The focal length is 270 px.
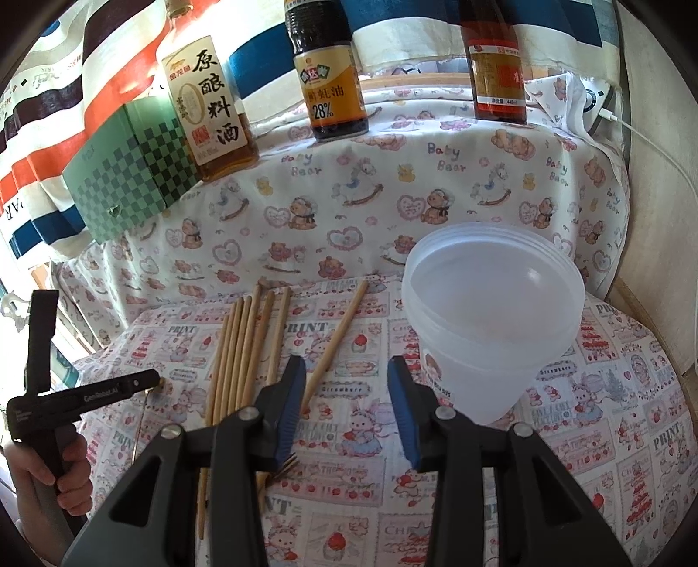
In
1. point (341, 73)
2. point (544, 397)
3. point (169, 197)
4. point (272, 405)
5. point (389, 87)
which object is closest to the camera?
point (272, 405)

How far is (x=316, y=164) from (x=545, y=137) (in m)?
0.23

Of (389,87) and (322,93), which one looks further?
(389,87)

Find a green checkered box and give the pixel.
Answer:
[131, 170]

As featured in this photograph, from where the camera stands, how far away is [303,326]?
0.846 feet

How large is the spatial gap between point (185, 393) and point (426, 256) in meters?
0.25

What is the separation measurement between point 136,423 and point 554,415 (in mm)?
378

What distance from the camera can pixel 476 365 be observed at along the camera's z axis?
9.1 centimetres

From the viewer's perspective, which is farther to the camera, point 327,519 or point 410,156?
point 410,156

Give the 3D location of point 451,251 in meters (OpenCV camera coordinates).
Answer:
(0.062, -0.026, 0.149)

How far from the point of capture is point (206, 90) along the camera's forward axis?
0.17 meters

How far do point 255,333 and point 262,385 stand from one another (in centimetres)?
6.5

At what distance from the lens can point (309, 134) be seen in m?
0.29

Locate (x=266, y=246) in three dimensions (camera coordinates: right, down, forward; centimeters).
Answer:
(-8.5, -5.1, 27.1)

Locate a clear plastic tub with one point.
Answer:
(493, 314)

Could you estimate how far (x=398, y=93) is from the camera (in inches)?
10.17

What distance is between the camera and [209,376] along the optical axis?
0.23m

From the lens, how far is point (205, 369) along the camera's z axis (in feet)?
0.78

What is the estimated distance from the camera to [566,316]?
0.318ft

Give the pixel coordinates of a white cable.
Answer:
(655,144)
